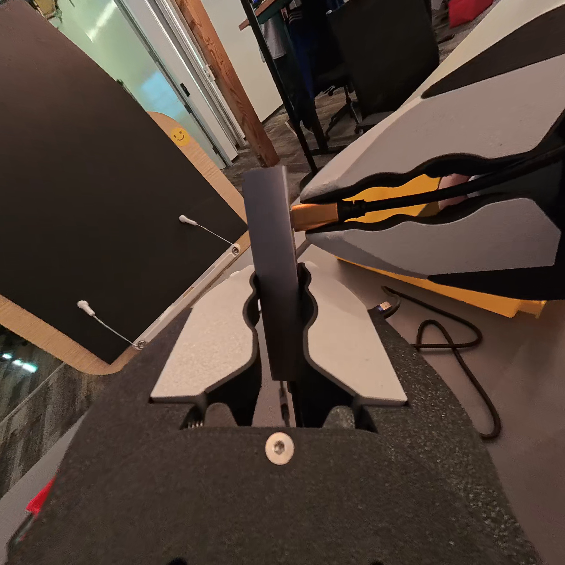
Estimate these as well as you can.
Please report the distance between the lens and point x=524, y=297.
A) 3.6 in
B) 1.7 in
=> A)
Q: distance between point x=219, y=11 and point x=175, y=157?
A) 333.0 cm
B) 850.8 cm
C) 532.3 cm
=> C)
